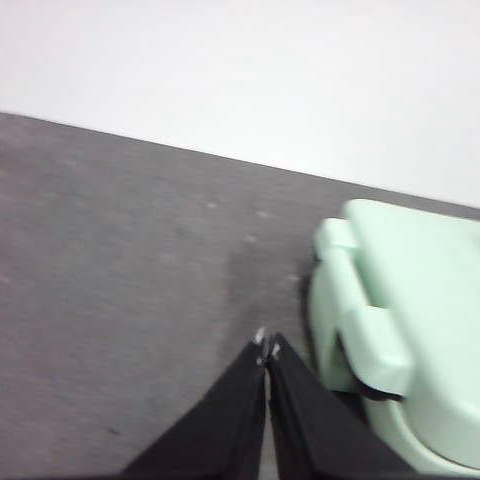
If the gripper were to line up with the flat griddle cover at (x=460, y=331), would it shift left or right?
right
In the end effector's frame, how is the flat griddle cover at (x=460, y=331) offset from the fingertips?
right 4.3 inches, then down 2.7 inches, then forward 4.7 inches
